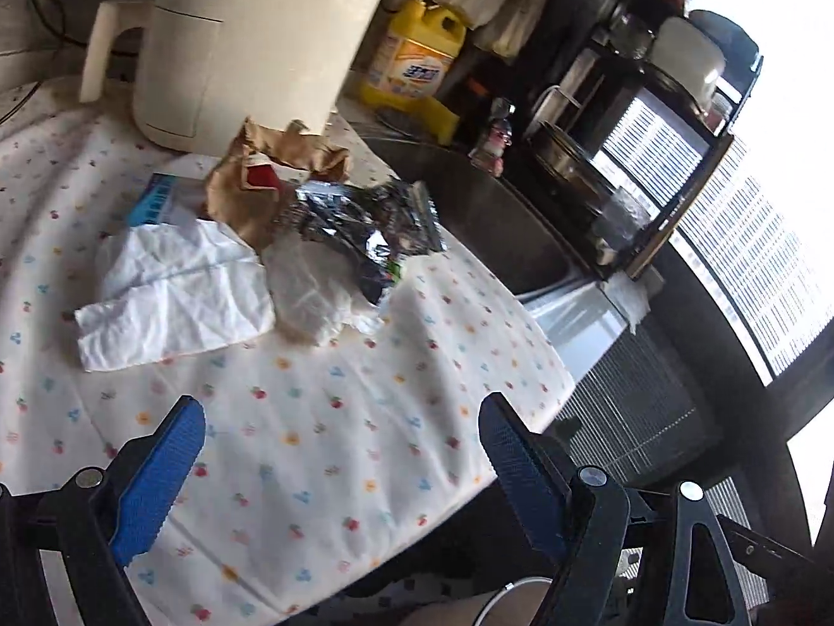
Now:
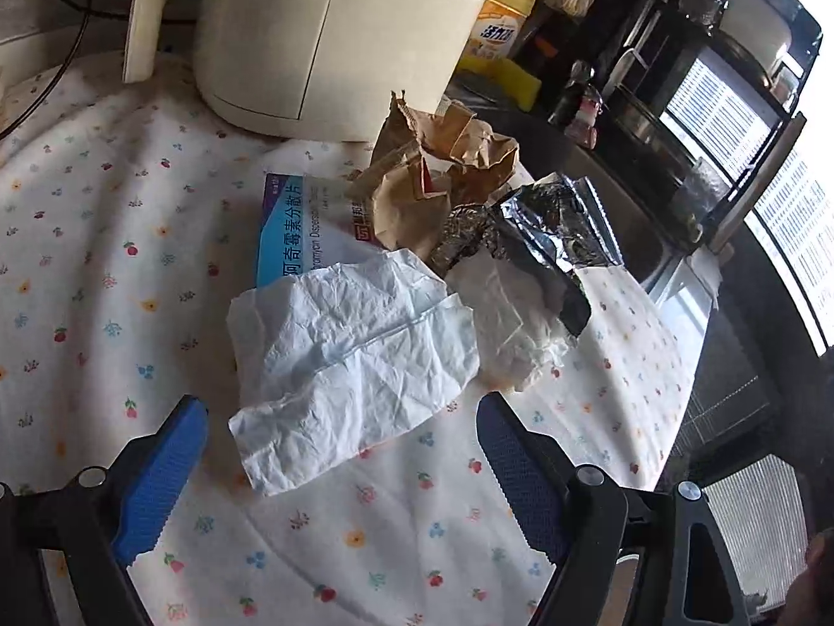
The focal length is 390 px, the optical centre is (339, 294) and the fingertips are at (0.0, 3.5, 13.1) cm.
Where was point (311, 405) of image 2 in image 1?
[126, 309]
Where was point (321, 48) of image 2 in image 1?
[211, 84]
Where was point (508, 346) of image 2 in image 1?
[304, 303]
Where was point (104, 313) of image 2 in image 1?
[27, 250]
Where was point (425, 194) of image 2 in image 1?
[248, 185]
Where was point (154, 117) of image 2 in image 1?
[93, 129]
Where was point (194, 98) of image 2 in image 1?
[127, 118]
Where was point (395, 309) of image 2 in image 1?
[198, 256]
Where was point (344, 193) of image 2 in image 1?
[200, 187]
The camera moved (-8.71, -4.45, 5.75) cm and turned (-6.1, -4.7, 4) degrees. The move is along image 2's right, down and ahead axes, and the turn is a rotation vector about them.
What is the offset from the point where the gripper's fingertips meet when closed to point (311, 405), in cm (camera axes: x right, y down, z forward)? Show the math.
In image 1: (126, 309)
Lens distortion: too large to triangulate
Depth: about 13.5 cm
Right of the camera: about -1.0 cm
Down from the camera: about 4.0 cm
From the fingertips = (right, down, depth) - fingertips = (-1.0, 4.0, 13.5) - (0.0, 3.5, 13.1) = (-1.0, 0.5, 0.4) cm
Between the fingers? yes
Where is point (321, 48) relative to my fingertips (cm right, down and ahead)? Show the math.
In image 1: (211, 84)
Lens distortion: too large to triangulate
Depth: about 20.5 cm
Right of the camera: about -1.1 cm
Down from the camera: about -15.1 cm
From the fingertips = (right, down, depth) - fingertips = (-1.1, -15.1, 20.5) - (0.0, 3.5, 13.1) = (-1.1, -18.6, 7.4) cm
Between the fingers? no
